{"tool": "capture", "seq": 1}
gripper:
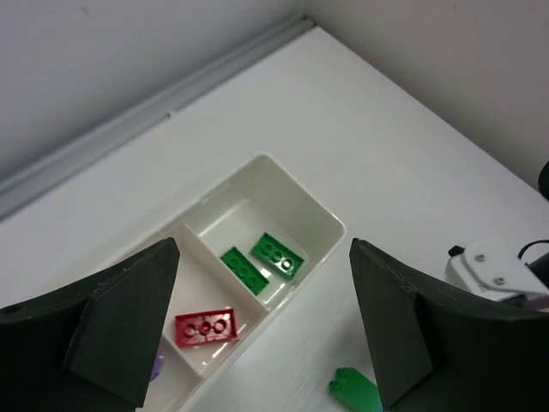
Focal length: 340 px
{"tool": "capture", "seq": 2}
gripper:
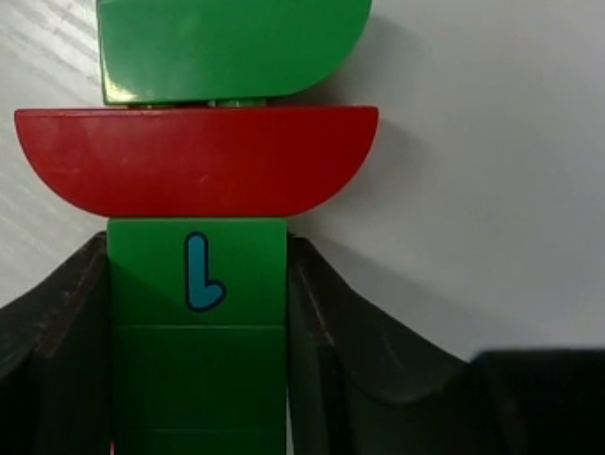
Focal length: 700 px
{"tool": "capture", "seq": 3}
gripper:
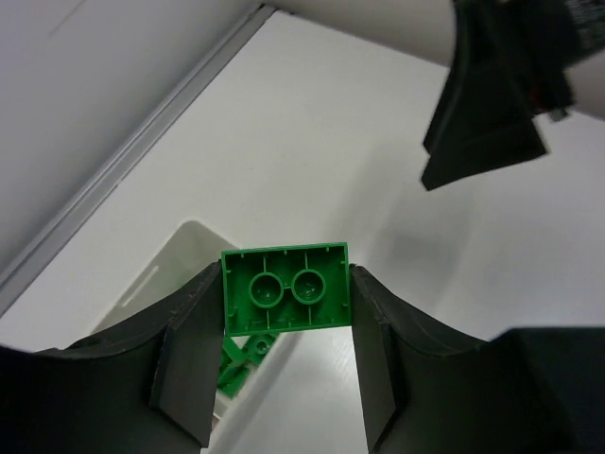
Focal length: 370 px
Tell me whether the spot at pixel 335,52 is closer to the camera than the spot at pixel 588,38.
no
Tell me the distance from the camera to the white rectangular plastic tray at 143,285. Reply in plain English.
It's about 33.4 centimetres away.
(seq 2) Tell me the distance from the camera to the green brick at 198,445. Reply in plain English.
It's 13.1 centimetres away.
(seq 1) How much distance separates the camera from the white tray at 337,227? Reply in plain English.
Close to 38.7 centimetres.
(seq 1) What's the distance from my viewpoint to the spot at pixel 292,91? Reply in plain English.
It's roughly 59.2 centimetres from the lens.
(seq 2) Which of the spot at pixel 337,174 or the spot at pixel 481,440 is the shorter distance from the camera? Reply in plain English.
The spot at pixel 481,440 is the nearer one.
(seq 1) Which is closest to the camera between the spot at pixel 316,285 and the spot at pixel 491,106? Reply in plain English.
The spot at pixel 316,285.
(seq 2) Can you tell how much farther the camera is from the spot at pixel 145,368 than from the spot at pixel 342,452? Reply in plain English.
5.4 centimetres, approximately.
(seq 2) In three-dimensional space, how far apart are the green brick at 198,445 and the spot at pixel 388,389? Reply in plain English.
My estimate is 7.2 centimetres.
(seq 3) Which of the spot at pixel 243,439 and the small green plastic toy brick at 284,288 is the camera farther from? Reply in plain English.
The spot at pixel 243,439, by depth.
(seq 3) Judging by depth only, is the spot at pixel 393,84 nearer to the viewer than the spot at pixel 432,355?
no
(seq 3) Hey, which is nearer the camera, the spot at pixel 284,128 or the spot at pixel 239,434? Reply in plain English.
The spot at pixel 239,434, it seems.
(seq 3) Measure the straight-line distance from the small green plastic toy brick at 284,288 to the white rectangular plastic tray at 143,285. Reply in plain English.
It comes to 23.7 centimetres.
